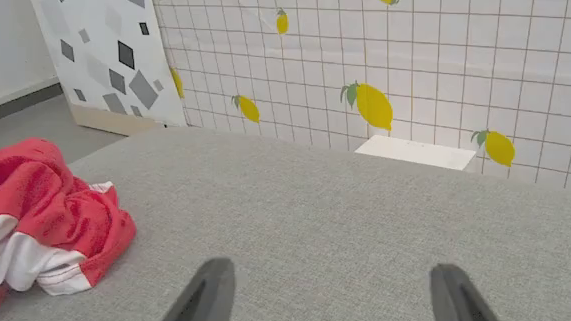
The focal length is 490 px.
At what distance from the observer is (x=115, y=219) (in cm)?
34.4

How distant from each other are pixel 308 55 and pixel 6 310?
0.749 metres

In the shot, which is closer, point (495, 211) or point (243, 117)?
point (495, 211)

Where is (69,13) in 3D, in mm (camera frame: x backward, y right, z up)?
(-1336, -545, 367)

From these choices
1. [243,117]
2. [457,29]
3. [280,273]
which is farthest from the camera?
[243,117]

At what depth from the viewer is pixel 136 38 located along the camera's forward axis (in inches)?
48.30

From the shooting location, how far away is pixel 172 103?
1256mm

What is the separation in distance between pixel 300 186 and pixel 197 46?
31.41 inches

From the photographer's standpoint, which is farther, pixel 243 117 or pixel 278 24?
pixel 243 117

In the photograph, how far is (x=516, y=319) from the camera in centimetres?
24.1

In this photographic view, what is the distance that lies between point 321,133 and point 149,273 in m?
0.727

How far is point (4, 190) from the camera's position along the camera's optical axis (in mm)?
314

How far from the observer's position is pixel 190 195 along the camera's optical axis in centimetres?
41.5

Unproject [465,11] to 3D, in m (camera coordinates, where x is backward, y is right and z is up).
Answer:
(-0.765, 0.271, 0.222)

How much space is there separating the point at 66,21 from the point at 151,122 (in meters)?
0.335

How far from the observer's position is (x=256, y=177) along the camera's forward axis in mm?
432

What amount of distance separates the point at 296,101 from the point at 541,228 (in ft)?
2.465

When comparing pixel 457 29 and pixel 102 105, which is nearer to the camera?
pixel 457 29

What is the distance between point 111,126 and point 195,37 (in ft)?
1.590

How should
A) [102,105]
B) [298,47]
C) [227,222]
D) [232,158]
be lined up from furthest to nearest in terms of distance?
[102,105], [298,47], [232,158], [227,222]

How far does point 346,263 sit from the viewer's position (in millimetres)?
302

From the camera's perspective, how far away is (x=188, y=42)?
113.7cm

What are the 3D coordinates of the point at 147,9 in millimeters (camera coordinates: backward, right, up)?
(-1163, -303, 329)
